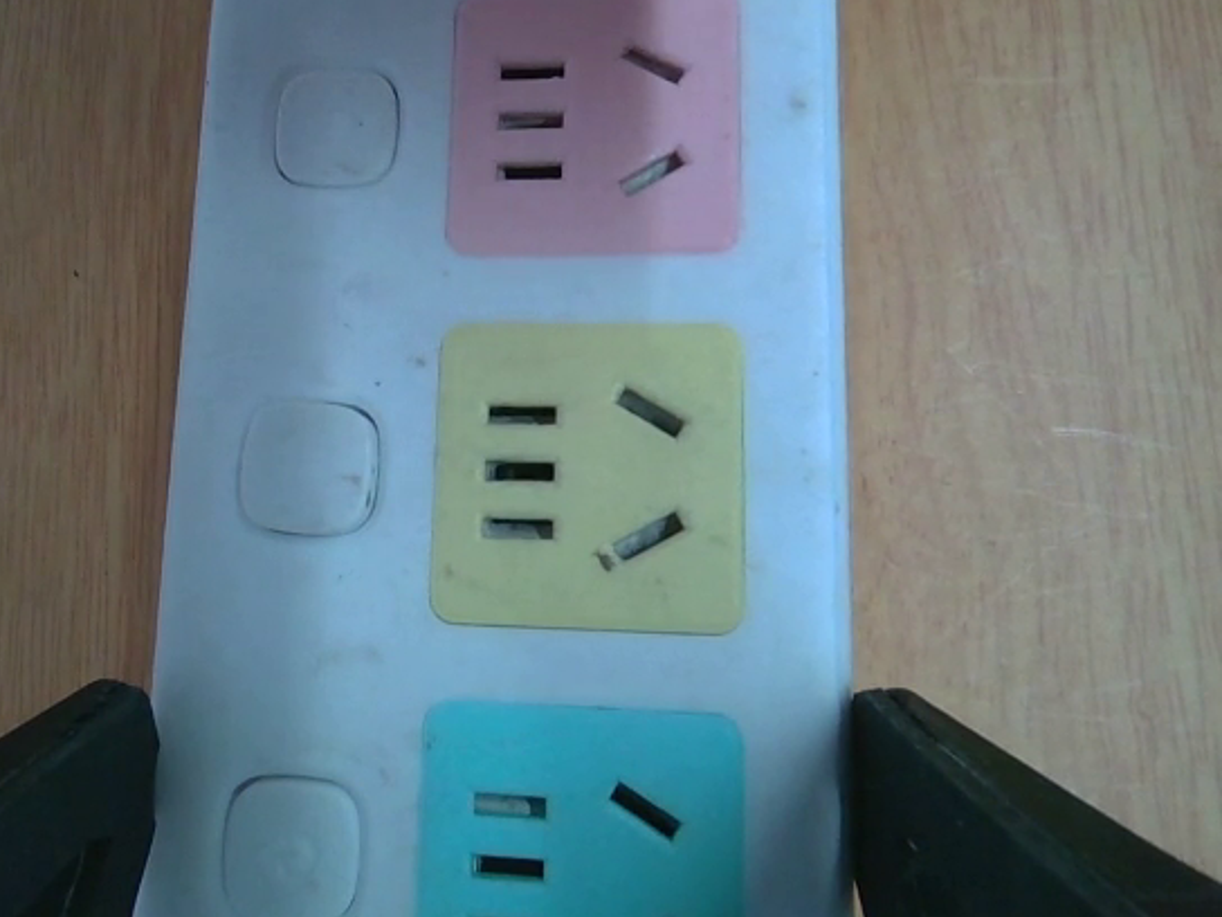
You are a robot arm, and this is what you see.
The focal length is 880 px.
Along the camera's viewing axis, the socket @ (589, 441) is 3.8 in out.
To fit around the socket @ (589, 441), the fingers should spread 1.3 in.
